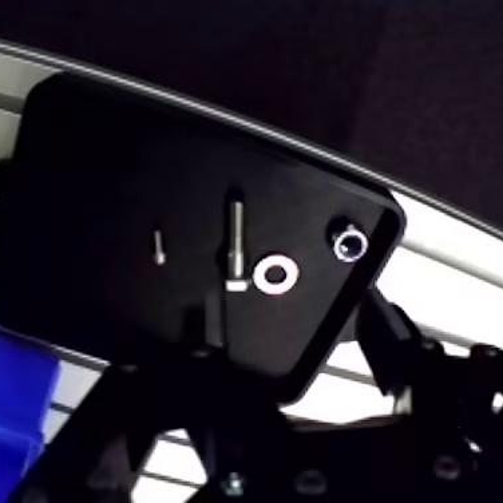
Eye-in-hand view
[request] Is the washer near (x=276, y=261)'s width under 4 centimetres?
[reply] Yes
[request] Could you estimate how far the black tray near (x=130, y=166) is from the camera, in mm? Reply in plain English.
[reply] From where the picture was taken, the black tray near (x=130, y=166) is about 253 millimetres away.
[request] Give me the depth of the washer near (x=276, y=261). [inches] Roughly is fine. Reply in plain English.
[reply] Looking through the camera, the washer near (x=276, y=261) is about 11 inches away.
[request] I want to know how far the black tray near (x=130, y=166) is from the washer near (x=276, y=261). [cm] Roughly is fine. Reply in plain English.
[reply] The estimated distance from the washer near (x=276, y=261) to the black tray near (x=130, y=166) is 9 centimetres.
